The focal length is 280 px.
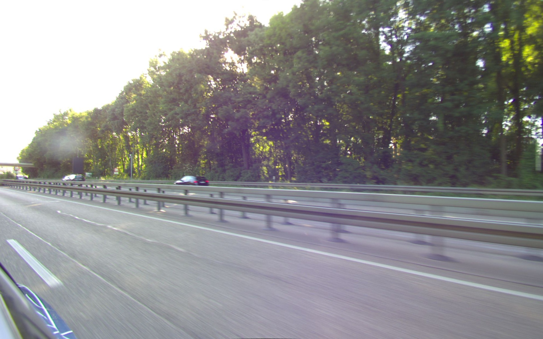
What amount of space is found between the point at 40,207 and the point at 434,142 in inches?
966

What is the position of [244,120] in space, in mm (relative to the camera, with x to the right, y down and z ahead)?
(-2188, -4416, 26769)

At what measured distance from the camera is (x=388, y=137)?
91.0 feet

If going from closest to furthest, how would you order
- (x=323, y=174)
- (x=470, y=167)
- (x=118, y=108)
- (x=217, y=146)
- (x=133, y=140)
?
1. (x=470, y=167)
2. (x=323, y=174)
3. (x=217, y=146)
4. (x=118, y=108)
5. (x=133, y=140)

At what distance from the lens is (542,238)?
394 cm

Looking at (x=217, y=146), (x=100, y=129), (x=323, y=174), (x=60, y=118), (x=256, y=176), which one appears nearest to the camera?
(x=323, y=174)

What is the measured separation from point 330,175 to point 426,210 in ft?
69.6

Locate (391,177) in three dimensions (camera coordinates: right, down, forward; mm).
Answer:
(10027, 725, 22761)

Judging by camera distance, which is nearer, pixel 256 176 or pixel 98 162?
pixel 256 176

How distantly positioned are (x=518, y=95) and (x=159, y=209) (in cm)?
2793

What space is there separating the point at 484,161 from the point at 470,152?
3.16ft

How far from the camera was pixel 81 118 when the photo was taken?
70.2 m

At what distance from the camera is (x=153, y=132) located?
40712 mm

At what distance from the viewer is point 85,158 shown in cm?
7355

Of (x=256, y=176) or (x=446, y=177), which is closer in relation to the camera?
(x=446, y=177)

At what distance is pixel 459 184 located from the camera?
19913 mm

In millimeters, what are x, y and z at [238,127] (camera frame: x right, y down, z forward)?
(-2829, -3923, 27545)

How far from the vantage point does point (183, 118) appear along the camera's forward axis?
3127 cm

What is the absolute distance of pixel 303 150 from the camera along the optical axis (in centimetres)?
2909

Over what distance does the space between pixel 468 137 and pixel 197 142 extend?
3306 centimetres

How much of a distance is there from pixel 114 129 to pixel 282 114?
4078 centimetres

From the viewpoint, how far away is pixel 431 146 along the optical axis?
72.1 ft

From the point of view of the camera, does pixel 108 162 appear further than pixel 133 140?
Yes
